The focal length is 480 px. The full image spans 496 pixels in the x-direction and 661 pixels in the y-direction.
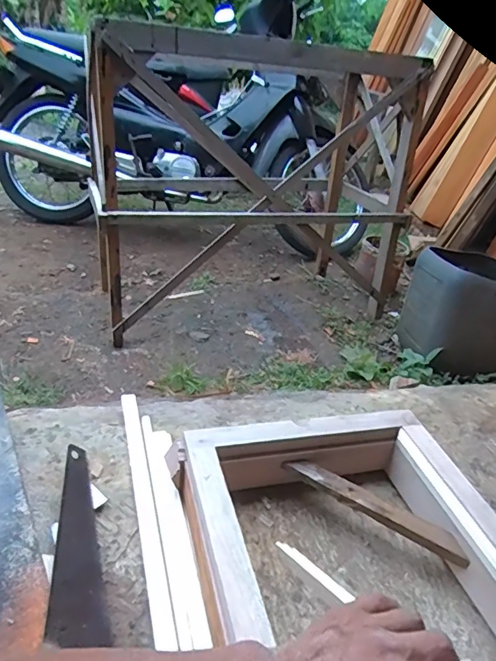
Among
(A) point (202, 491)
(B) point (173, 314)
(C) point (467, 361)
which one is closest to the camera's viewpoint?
(A) point (202, 491)

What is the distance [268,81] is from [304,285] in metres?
0.879

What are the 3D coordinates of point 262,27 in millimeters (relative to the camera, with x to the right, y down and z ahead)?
(62, -1259, 2010)

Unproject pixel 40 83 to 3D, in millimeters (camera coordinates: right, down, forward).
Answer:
(-944, -1126, 2205)

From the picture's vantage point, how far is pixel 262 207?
1.368 meters

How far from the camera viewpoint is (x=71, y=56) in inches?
85.97

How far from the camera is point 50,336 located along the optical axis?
54.96 inches

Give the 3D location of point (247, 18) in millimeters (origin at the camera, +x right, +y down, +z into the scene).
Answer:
(-4, -1317, 2042)

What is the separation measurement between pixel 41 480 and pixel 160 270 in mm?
1283

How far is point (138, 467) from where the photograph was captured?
0.863 metres

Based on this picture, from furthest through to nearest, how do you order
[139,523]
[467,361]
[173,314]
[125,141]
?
[125,141] → [173,314] → [467,361] → [139,523]

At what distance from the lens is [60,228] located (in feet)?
7.251

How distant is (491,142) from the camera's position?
7.488 ft

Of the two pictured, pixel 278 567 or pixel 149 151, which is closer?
pixel 278 567

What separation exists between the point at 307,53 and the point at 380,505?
110.7 cm

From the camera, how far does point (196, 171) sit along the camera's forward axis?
81.78 inches

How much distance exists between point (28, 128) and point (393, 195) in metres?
1.710

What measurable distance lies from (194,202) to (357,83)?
0.866m

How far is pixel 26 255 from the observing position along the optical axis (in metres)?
1.978

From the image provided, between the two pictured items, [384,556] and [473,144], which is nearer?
[384,556]

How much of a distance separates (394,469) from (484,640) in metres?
0.282

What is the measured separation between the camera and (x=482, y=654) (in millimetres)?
670

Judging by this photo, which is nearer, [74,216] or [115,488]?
[115,488]
